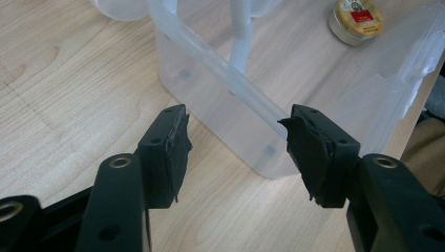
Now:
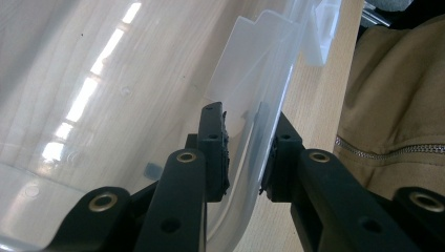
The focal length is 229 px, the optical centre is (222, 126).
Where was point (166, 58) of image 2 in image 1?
[291, 87]
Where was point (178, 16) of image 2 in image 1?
[303, 65]
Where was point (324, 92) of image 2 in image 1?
[389, 144]
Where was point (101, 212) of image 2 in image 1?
on the gripper
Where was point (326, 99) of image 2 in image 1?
[389, 148]
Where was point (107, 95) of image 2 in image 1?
hidden
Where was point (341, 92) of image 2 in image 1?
[401, 148]
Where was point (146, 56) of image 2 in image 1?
[280, 82]
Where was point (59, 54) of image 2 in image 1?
hidden
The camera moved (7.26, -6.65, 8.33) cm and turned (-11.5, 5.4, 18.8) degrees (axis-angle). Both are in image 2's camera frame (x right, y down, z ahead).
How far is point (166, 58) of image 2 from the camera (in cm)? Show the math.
In image 1: (291, 87)
Lens distortion: small
Corrected for the turn = (291, 87) rotated by (11.5, -5.4, -18.8) degrees = (248, 21)
Shift in x = 248 - 166 = 82 px
Pixels from centre = 248 - 222 = 26 px
Depth = (focal length * move right - pixels from centre * move ahead) / shift = (229 * 7.26 - 26 * 8.33) / 82 = (1662.54 - 216.58) / 82 = 1445.96 / 82 = 17.6 cm
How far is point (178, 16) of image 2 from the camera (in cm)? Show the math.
In image 1: (303, 65)
Lens distortion: small
Corrected for the turn = (303, 65) rotated by (11.5, -5.4, -18.8) degrees = (253, -6)
Shift in x = 253 - 178 = 75 px
Pixels from centre = 253 - 222 = 31 px
Depth = (focal length * move right - pixels from centre * move ahead) / shift = (229 * 7.26 - 31 * 8.33) / 75 = (1662.54 - 258.23) / 75 = 1404.31 / 75 = 18.7 cm
